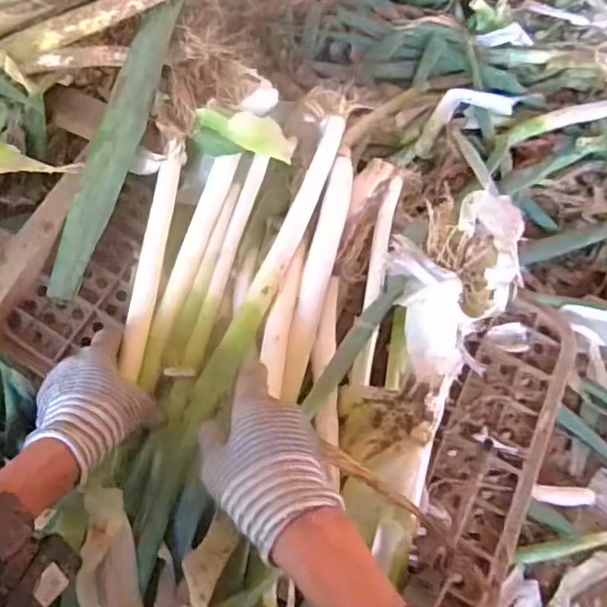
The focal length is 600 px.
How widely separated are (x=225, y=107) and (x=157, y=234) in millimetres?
145

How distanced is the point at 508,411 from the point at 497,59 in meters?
0.823

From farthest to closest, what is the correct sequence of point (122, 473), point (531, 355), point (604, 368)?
point (604, 368), point (531, 355), point (122, 473)

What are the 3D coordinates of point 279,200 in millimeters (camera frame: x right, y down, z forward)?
(-30, -109, 618)

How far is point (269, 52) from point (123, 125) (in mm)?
627

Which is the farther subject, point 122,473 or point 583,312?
point 583,312

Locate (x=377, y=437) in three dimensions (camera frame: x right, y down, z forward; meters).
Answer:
(0.054, 0.110, 0.537)

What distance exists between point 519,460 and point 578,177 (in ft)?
2.275

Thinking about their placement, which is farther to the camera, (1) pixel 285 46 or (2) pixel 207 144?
(1) pixel 285 46

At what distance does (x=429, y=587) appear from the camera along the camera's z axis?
507mm

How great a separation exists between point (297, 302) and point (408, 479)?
17.4 cm

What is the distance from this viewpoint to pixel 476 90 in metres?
1.086

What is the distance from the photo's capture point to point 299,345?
55.7cm

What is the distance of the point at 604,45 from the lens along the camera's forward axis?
1.246 meters

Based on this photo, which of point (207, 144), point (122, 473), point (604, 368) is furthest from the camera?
point (604, 368)

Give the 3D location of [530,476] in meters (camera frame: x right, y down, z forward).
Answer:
(0.196, 0.154, 0.614)

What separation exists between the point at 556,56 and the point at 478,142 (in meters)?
0.291

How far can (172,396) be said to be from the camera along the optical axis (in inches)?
19.85

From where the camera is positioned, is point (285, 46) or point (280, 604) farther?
point (285, 46)

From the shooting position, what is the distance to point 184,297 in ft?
1.771

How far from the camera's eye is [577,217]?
111.2cm

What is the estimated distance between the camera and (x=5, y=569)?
0.344m

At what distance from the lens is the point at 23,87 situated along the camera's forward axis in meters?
0.487
